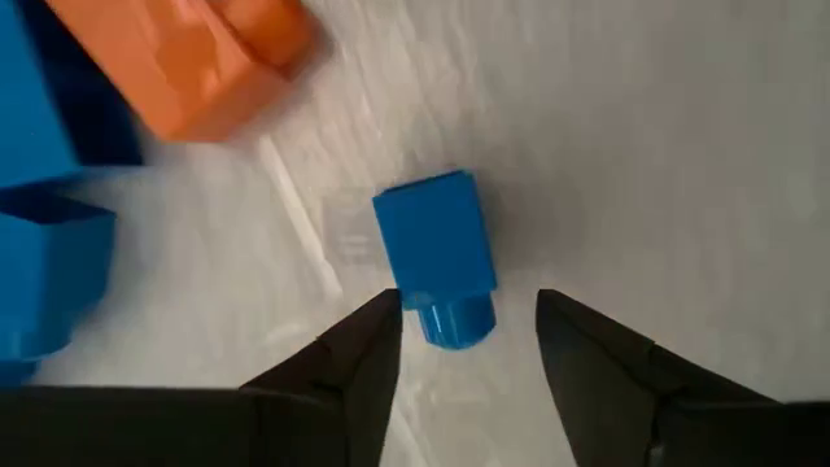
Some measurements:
Question: Should the orange block at x=200, y=59 go down or up in the frame in order to reach the blue block at x=428, y=212?
A) down B) up
Answer: A

Question: Is a finger opening of 13 mm wide enough for the blue block at x=428, y=212?
A) Yes B) No
Answer: B

Question: Direction check: does moving the orange block at x=200, y=59 to the blue block at x=428, y=212 mean going left or right in the image?
A) left B) right
Answer: B

